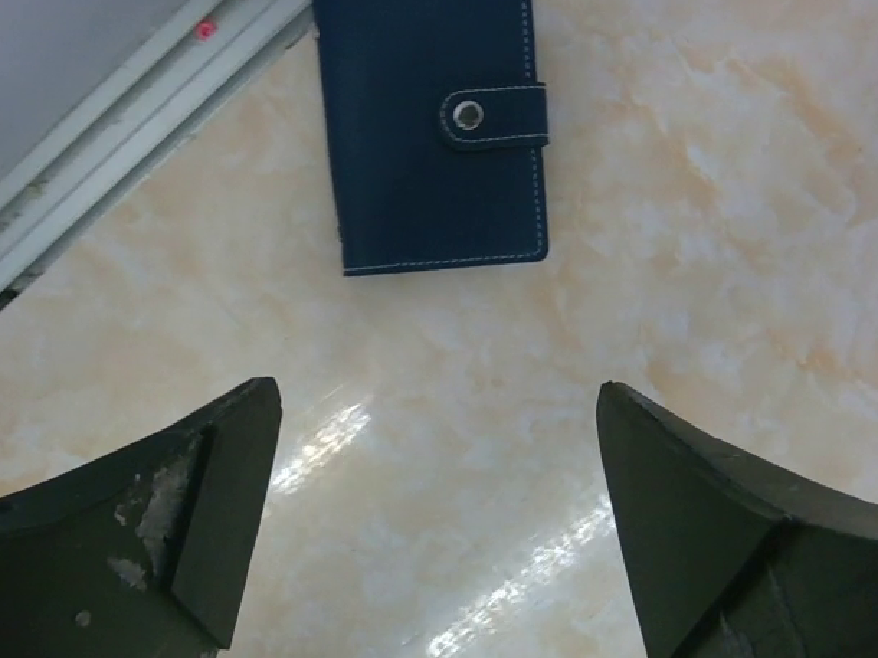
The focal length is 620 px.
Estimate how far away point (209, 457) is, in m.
0.105
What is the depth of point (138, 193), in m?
0.241
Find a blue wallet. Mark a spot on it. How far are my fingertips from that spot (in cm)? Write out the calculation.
Where the fingertips would meet: pixel (433, 399), depth ≈ 14.9 cm
Blue wallet: pixel (433, 94), depth ≈ 21.8 cm
Ahead = object depth − fingertip depth = 21.8 − 14.9 = 6.9 cm
Right of the fingertips ≈ 0.0 cm
Down from the fingertips ≈ -9.8 cm
Total distance = √(ahead² + right² + down²) = √(6.9² + 0.0² + (-9.8)²) = 12.0 cm
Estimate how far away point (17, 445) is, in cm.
25.2
